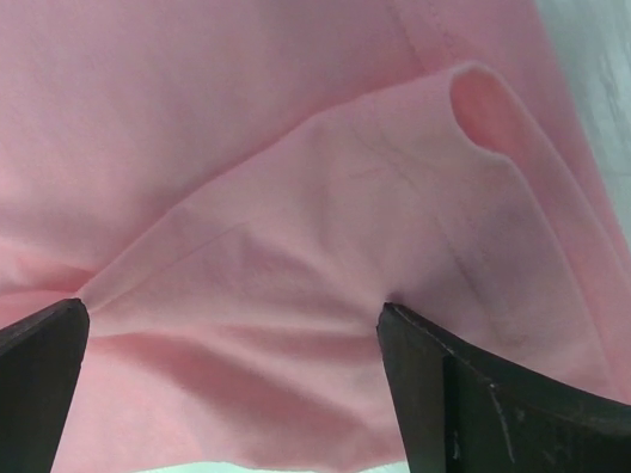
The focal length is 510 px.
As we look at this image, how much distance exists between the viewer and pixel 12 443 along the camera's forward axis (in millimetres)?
95

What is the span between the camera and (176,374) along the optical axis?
187 mm

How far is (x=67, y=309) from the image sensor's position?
12.5 cm

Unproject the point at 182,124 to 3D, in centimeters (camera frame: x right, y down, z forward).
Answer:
(-3.8, -3.2, 14.3)

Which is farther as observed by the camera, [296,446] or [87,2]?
[296,446]

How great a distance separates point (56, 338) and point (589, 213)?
0.130m

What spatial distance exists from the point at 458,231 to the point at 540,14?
0.174 feet

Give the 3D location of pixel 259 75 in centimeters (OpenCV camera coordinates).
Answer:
(-1.5, -4.1, 13.2)

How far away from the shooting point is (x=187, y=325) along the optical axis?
171 mm

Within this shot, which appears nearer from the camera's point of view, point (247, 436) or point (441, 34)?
point (441, 34)

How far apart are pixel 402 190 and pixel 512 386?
62 millimetres

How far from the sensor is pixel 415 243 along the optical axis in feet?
0.469

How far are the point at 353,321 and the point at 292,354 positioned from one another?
2.6 centimetres

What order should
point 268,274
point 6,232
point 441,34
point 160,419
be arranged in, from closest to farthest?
point 441,34 → point 268,274 → point 6,232 → point 160,419

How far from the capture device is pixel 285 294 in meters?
0.155

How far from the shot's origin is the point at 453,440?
0.101m

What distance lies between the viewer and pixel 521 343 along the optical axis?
0.149 metres
